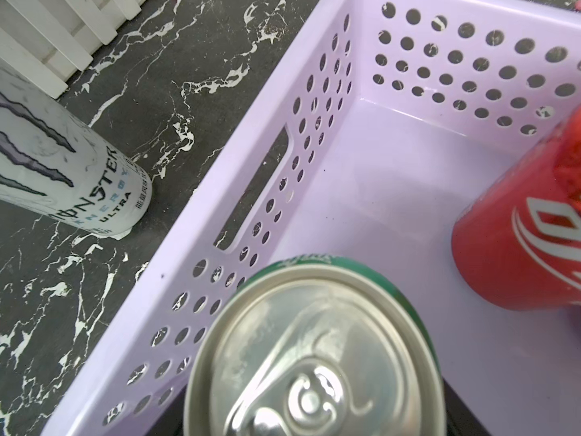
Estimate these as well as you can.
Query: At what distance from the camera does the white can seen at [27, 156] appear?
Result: The white can seen at [27, 156] appears at a camera distance of 14.6 cm.
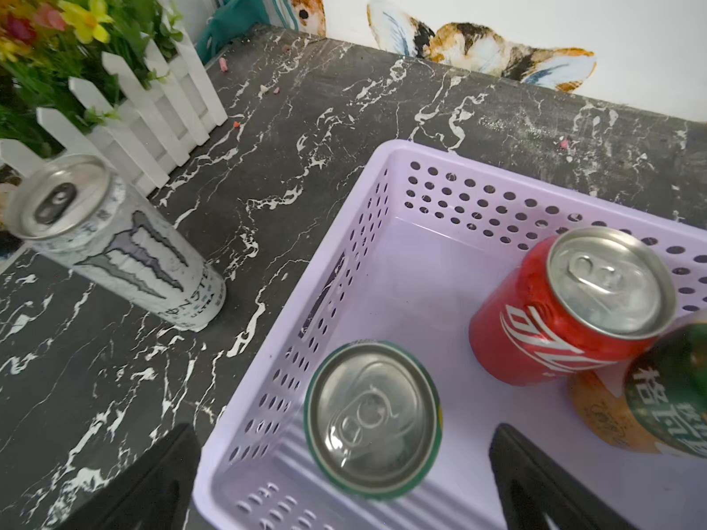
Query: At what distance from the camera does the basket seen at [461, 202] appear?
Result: The basket seen at [461, 202] appears at a camera distance of 25.7 cm.
